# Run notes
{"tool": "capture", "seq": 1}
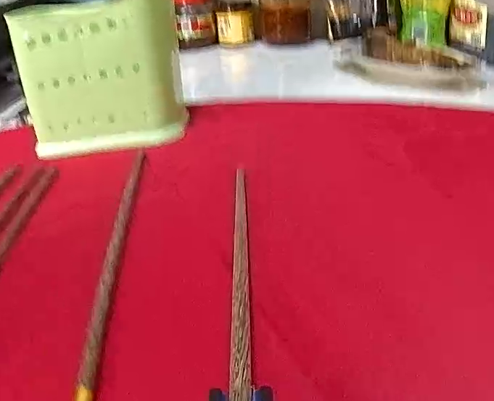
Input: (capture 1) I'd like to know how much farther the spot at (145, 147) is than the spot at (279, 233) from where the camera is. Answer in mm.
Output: About 122 millimetres
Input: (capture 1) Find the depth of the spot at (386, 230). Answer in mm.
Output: About 245 millimetres
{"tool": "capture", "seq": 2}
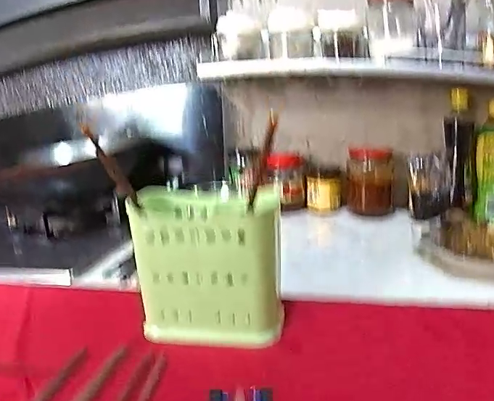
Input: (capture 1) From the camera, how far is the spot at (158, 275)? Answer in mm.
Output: About 220 millimetres
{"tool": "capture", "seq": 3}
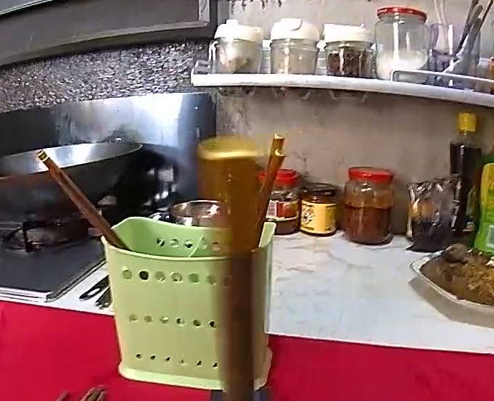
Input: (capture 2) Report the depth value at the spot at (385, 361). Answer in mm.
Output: About 370 millimetres
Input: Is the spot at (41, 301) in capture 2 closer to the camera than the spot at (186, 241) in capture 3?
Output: Nope
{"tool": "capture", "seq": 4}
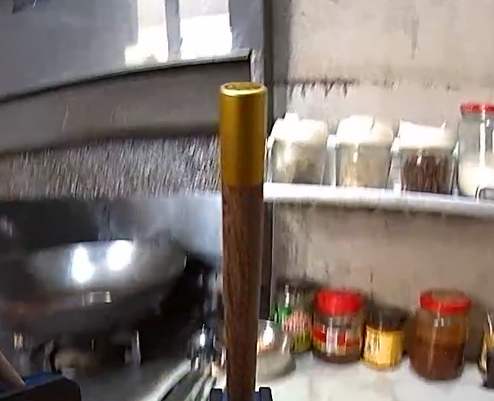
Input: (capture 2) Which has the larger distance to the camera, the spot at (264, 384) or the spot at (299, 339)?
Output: The spot at (299, 339)
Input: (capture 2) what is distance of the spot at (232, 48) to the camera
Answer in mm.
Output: About 789 millimetres
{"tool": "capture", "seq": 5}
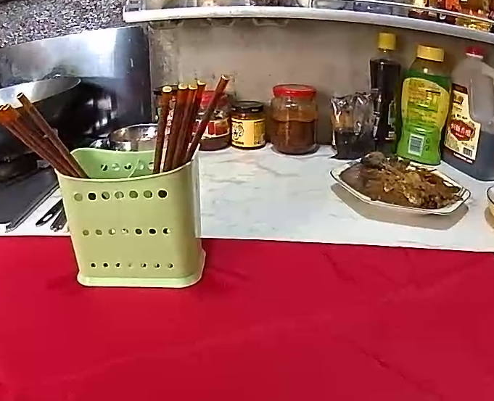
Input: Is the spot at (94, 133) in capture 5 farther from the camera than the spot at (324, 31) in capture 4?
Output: Yep
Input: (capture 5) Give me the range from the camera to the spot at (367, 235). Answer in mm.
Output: About 578 millimetres
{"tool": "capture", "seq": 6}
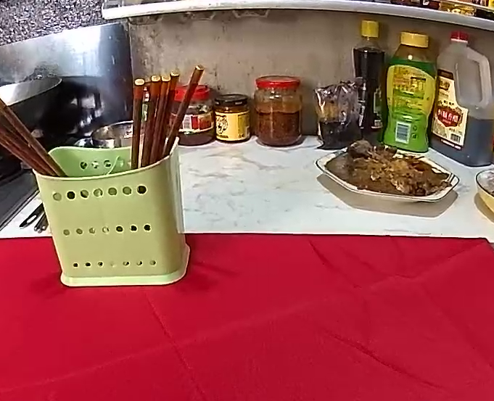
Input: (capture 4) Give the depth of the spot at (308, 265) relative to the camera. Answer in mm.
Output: About 753 millimetres
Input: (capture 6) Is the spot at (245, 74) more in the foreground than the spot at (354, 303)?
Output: Nope
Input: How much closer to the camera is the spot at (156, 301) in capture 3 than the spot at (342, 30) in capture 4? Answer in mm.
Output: 332 millimetres
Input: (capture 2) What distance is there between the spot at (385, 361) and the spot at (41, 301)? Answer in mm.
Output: About 420 millimetres
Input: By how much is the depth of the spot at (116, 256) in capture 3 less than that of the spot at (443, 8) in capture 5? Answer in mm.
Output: 372 millimetres
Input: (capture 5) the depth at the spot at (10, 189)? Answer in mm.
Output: About 719 millimetres
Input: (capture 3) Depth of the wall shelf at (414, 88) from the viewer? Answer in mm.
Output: About 660 millimetres
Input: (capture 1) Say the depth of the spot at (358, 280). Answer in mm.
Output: About 209 millimetres
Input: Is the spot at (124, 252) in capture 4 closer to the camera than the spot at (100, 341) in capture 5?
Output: Nope
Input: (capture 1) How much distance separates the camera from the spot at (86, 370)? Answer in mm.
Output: About 161 millimetres
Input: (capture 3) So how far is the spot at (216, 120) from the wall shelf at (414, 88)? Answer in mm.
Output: About 388 millimetres
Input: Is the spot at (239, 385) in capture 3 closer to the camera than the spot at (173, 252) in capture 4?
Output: Yep
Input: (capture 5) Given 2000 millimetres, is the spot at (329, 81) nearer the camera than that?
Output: Yep
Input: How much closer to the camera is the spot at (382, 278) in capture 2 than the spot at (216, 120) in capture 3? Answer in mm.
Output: 318 millimetres
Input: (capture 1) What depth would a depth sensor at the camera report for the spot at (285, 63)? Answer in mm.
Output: About 649 millimetres
